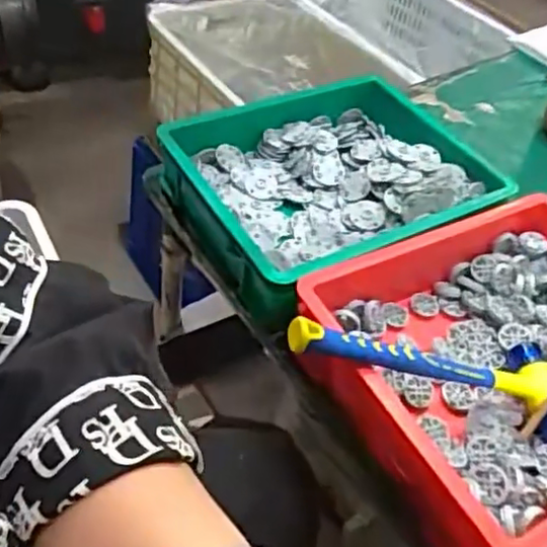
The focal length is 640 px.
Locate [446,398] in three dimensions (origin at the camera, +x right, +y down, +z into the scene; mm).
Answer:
(157, 110, 623)

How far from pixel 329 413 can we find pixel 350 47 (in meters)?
0.924

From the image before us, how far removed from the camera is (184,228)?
28.82 inches

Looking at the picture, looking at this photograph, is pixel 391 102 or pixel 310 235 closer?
pixel 310 235

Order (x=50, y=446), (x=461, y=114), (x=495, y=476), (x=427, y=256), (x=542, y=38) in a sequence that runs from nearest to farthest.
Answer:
(x=50, y=446)
(x=495, y=476)
(x=427, y=256)
(x=461, y=114)
(x=542, y=38)

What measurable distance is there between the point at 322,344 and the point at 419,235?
20.3cm

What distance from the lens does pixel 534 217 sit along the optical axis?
2.366 ft

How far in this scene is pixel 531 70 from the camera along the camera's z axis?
1082 millimetres

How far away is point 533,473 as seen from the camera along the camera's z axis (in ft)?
1.858

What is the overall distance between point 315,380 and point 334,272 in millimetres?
99

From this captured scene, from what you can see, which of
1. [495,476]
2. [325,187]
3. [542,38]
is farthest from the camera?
[542,38]

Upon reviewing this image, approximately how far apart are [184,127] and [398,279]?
0.974ft

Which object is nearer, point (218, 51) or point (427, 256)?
point (427, 256)

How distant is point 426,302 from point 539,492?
0.678 feet

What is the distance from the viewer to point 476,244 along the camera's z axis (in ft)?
2.296

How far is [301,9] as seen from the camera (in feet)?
4.351

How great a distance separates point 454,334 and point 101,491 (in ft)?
1.598

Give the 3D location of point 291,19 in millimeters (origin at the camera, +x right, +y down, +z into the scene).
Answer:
(38, -548, 1314)

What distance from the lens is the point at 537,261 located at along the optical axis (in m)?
0.720

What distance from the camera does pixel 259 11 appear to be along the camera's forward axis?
1.300 metres

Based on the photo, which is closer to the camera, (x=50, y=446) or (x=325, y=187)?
(x=50, y=446)

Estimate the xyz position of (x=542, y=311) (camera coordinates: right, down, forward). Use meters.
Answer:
(0.275, 0.034, 0.689)

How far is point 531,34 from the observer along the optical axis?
1.254 m
